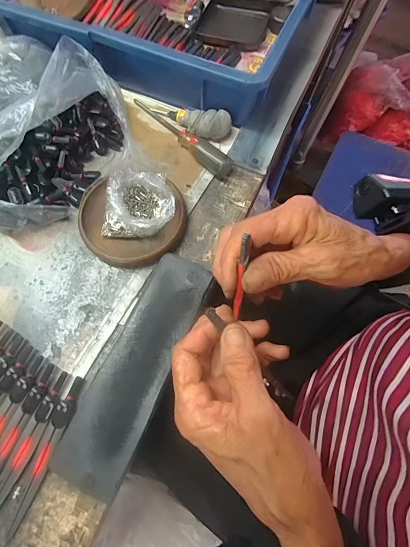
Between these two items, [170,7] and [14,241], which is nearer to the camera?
[14,241]

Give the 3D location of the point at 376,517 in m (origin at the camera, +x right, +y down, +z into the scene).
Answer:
(0.116, 0.167, 0.225)

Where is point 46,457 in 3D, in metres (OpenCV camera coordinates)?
(-0.134, 0.155, 0.244)

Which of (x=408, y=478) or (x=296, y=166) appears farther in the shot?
(x=296, y=166)

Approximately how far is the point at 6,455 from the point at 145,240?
0.751ft

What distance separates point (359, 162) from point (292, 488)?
1.08 meters

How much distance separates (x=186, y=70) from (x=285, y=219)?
0.24 m

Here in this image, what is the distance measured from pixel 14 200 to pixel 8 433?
0.23m

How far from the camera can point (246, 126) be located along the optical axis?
37.8cm

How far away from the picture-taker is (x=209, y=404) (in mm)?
176

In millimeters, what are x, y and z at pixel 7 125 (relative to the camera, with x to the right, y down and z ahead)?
(-197, -146, 274)

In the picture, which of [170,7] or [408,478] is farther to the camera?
[170,7]

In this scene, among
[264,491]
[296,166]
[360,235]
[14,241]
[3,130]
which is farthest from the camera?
[296,166]

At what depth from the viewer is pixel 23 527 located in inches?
9.18

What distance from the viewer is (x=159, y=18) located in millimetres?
404

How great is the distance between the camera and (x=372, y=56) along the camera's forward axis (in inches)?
53.00

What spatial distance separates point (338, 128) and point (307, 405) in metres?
1.12

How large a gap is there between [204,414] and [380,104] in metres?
1.24

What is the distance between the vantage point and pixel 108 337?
0.946 ft

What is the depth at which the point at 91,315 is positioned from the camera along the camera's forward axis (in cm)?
29.5

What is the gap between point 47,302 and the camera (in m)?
0.30

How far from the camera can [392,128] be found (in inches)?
42.65

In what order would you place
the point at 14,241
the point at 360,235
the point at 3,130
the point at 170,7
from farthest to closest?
1. the point at 170,7
2. the point at 14,241
3. the point at 3,130
4. the point at 360,235
